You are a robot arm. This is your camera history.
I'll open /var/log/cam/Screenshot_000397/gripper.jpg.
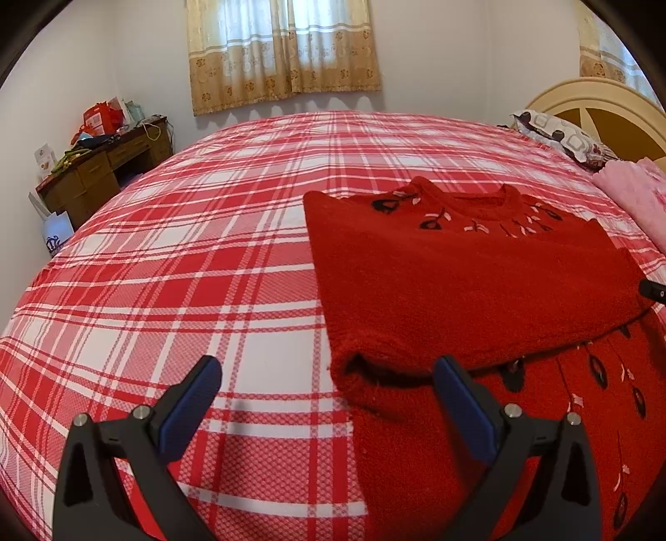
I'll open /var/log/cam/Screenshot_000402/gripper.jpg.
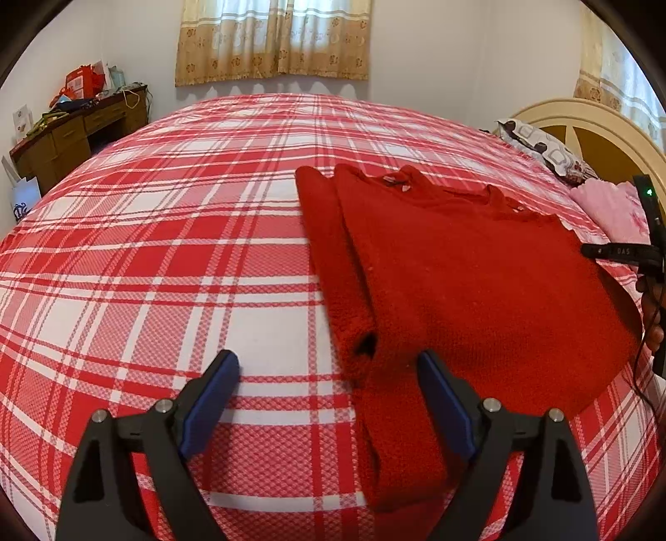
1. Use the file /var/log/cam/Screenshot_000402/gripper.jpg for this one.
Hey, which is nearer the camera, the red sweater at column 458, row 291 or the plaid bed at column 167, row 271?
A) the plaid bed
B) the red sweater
B) the red sweater
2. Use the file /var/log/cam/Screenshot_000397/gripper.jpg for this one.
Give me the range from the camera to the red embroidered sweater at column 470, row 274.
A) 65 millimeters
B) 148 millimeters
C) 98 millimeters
B) 148 millimeters
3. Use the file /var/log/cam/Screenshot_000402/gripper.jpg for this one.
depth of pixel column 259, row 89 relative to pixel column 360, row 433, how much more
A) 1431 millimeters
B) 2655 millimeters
A) 1431 millimeters
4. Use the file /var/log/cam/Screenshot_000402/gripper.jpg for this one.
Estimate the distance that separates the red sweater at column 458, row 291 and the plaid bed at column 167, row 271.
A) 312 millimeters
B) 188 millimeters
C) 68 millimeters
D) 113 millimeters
B) 188 millimeters
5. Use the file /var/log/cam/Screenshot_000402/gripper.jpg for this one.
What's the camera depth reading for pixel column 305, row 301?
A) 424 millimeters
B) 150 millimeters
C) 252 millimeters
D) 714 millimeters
B) 150 millimeters
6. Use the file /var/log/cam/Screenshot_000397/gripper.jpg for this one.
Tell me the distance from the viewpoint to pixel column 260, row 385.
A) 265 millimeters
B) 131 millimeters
B) 131 millimeters
